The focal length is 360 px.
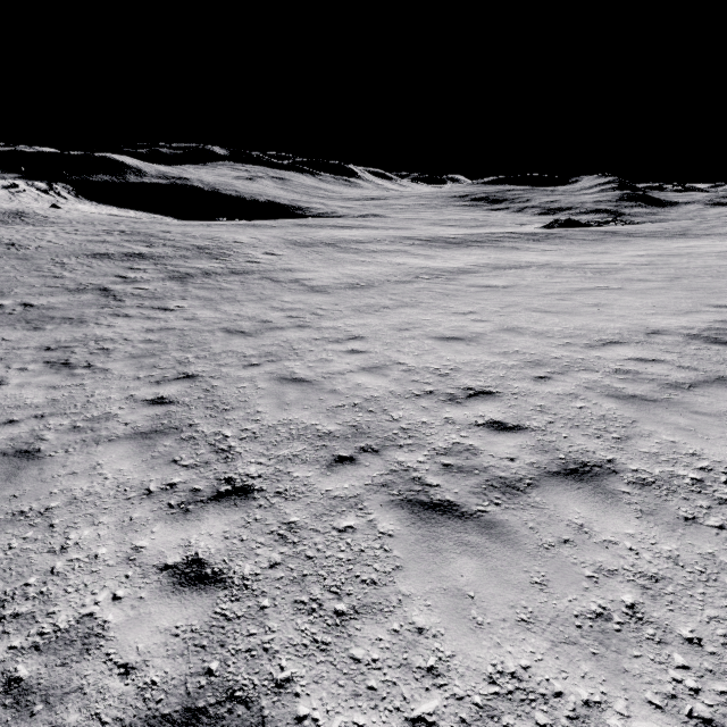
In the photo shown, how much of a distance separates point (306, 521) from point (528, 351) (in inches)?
244

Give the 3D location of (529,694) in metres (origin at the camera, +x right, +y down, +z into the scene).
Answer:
(1.06, 2.11, 2.32)

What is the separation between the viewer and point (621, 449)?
4555 mm

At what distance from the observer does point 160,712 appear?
7.74ft

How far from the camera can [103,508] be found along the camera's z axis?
4.18m

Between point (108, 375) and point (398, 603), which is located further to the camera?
point (108, 375)

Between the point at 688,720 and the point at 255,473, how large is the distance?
4.17 metres

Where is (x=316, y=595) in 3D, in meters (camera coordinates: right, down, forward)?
(-0.39, 1.93, 3.03)

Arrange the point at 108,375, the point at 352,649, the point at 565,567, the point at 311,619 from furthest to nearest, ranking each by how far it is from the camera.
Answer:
the point at 108,375, the point at 565,567, the point at 311,619, the point at 352,649

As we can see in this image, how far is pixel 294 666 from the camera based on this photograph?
256 centimetres

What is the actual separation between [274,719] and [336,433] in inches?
129

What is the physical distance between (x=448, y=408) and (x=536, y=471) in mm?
1766

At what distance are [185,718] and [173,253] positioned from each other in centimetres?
2538

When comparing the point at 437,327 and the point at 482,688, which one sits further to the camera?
the point at 437,327

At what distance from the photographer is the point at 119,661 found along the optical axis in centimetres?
266

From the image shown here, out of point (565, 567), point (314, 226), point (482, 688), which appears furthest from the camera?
point (314, 226)

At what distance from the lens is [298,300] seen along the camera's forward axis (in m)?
13.9

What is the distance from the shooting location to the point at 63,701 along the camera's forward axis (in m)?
2.46

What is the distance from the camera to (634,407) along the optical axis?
5477mm

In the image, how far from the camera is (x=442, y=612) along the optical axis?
9.28 feet

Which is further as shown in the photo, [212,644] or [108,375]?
[108,375]

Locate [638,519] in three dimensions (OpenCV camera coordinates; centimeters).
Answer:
(267, 151, 353)

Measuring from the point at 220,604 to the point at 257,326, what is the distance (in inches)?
344
